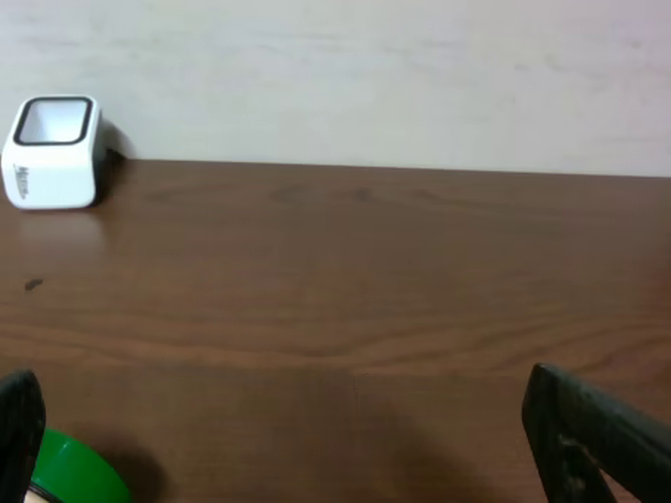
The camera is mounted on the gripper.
Do I correct left or right to get aligned with the green-lidded jar?

left

Robot self-check: advance 3 cm in gripper direction; still short of the green-lidded jar? Return a boolean.

true

